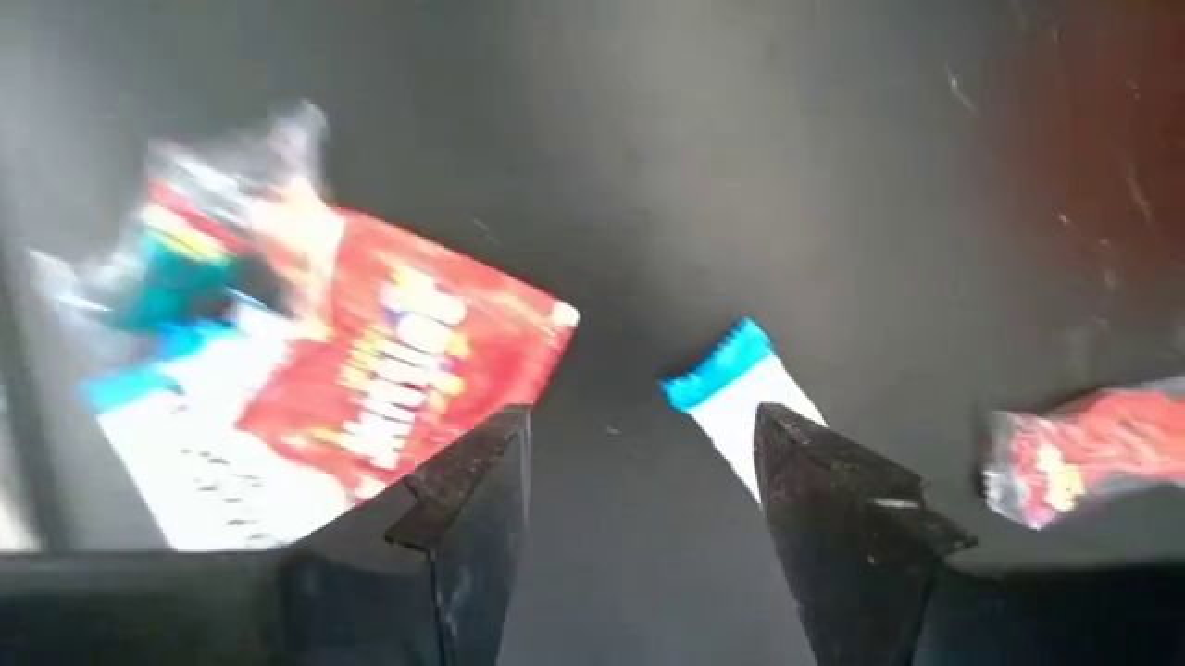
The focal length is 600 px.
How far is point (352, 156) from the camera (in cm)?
18.1
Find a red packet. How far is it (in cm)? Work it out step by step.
Pixel: (437, 352)
Opposite edges: (348, 491), (465, 258)
Size in pixels = √((465 - 348)² + (491 - 258)²) = 261 px
Physical size ≈ 7.5 cm
Distance = focal length × physical size / size in pixels = 600 × 7.5 / 261 = 17.2 cm
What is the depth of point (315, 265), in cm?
16.7
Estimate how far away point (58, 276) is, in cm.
18.6
